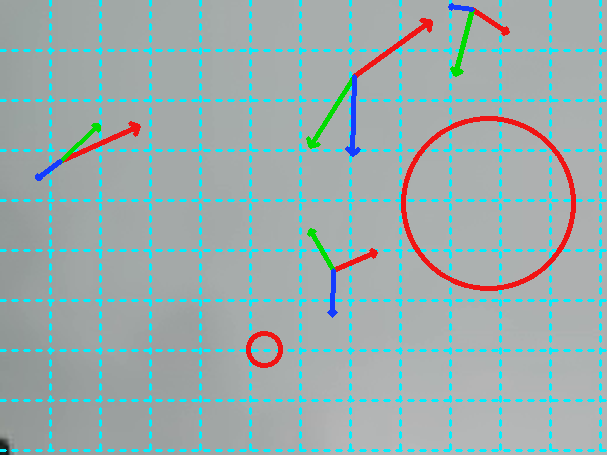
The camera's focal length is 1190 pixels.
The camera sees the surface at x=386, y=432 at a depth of 14 in.
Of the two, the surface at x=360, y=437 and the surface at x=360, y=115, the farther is the surface at x=360, y=115.
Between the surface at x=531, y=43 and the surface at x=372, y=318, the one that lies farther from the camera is the surface at x=531, y=43.
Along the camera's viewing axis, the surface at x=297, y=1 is 20 in out.
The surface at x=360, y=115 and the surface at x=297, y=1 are 3 in apart.
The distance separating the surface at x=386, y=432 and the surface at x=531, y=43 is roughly 7 in.
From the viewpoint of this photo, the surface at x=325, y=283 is 16 in away.
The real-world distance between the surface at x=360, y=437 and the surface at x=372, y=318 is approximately 2 in.
